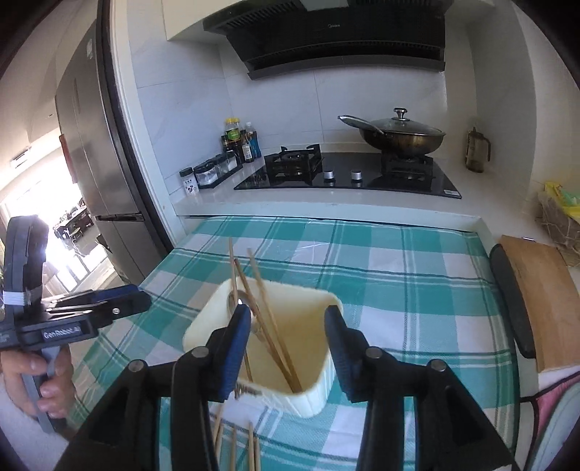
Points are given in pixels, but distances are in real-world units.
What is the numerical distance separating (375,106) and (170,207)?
98.2 centimetres

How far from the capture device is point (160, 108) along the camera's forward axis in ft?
2.031

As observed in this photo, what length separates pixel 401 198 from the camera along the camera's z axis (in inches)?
20.75

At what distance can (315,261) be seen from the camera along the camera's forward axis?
0.476 m

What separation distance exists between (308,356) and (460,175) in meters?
0.828

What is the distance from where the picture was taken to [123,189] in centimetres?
76.8

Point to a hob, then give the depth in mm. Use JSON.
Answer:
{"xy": [348, 178], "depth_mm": 665}

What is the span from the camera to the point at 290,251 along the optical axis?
0.518 m

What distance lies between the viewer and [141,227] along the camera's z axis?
0.876m

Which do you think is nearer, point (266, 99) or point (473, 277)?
point (473, 277)

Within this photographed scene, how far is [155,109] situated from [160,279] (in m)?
0.628

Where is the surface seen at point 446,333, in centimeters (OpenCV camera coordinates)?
(26.1, 13.5, 27.7)

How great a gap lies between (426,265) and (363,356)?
41.4 cm

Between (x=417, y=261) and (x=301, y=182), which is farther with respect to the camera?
(x=301, y=182)

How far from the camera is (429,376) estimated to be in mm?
64

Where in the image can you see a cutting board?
(540, 304)

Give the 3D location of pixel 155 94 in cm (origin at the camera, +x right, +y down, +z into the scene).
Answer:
(-49.4, -59.1, 57.5)

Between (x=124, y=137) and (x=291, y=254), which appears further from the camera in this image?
(x=124, y=137)

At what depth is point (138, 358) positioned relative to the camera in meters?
0.330
